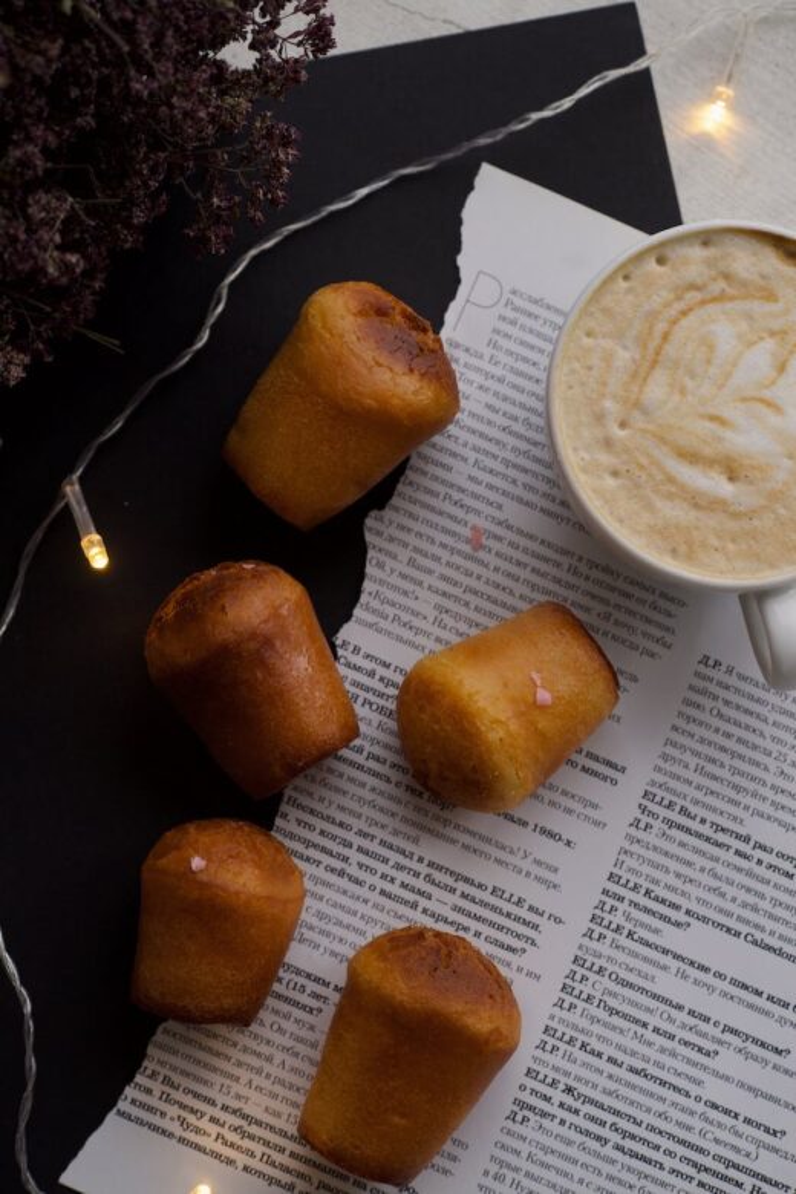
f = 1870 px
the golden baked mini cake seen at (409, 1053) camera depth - 18 inches
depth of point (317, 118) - 20 inches
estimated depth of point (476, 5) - 20 inches
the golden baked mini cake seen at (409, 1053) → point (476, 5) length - 11 inches
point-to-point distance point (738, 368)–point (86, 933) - 9 inches
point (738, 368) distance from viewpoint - 18 inches
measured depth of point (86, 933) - 19 inches
